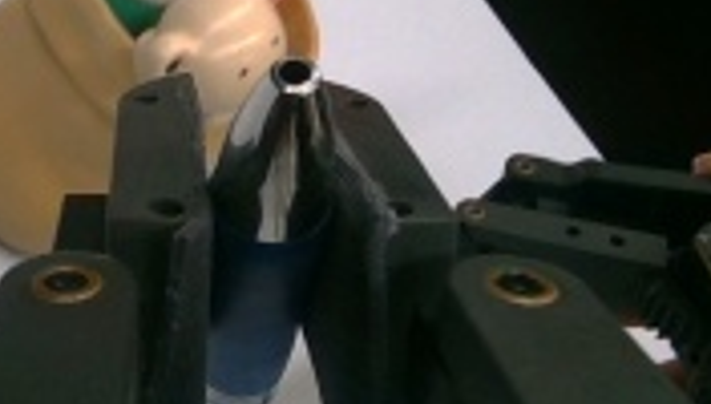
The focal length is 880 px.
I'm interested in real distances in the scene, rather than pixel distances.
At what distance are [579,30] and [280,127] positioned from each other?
2.362 feet

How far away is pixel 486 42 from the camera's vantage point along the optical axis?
496 millimetres

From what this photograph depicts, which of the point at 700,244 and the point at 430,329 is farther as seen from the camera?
the point at 700,244

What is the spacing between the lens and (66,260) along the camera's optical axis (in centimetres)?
7.2

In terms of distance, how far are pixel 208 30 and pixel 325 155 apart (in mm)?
86

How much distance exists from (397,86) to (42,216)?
22.8cm

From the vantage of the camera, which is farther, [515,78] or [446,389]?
[515,78]

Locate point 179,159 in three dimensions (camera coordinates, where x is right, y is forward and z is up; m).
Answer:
(-0.019, 0.092, 0.004)

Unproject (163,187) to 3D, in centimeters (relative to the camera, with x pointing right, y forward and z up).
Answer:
(-1.9, 8.6, 0.1)

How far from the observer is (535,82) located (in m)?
0.514

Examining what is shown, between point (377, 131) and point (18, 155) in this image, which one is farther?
point (18, 155)

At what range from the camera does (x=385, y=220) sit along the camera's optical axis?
8.5 centimetres

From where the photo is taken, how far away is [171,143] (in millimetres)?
95

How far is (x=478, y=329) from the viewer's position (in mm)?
72

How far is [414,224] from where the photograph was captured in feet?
0.275

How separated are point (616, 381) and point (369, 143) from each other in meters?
0.039

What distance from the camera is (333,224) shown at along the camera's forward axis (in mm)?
96

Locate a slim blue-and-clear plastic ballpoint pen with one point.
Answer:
(236,345)
